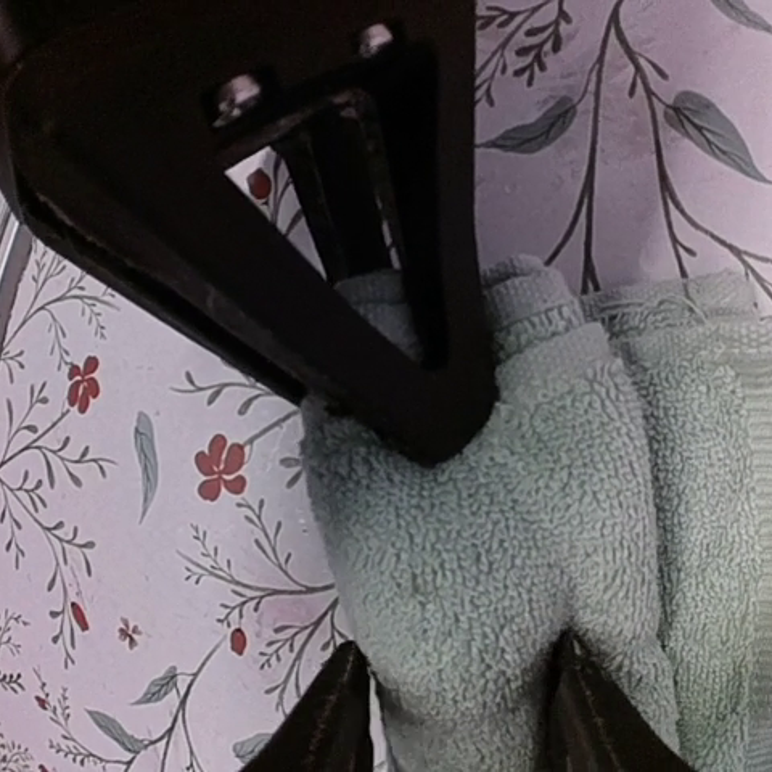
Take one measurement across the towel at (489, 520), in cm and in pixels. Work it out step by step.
True size ~ 5.3 cm
Endpoints: (326, 549), (651, 493)
Size in the image = sqrt((651 - 326)**2 + (549 - 493)**2) = 330 px
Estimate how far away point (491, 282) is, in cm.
9.9
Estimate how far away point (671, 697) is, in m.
0.084
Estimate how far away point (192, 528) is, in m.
0.136
